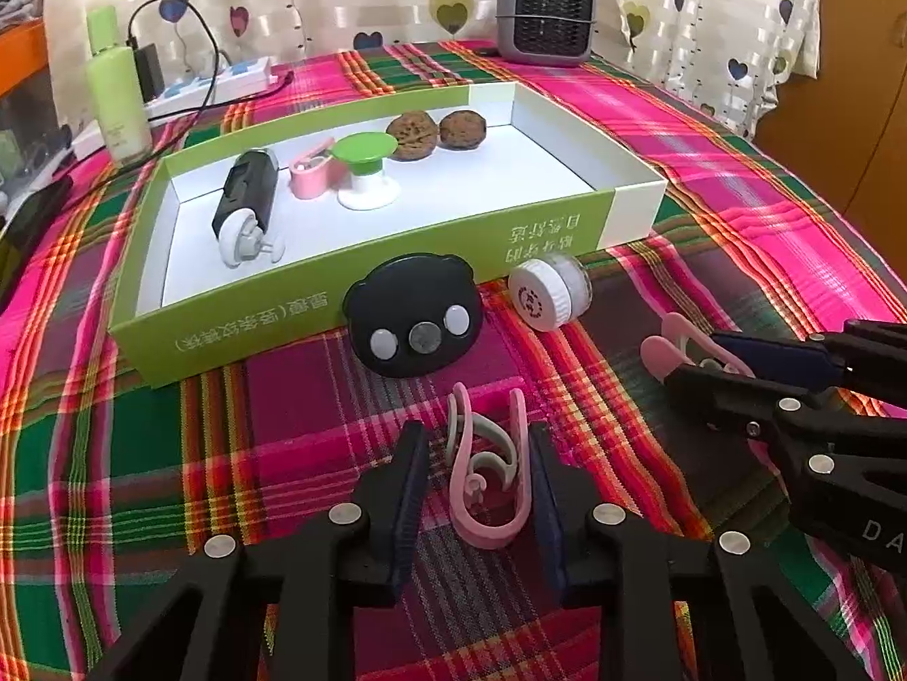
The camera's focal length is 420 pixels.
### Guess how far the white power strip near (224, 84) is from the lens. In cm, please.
32.2

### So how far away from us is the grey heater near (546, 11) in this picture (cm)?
36.6

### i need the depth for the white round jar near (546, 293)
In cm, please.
14.1

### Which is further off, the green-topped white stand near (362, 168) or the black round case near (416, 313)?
green-topped white stand

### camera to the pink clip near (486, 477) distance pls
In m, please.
0.119

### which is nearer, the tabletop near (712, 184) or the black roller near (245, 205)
black roller

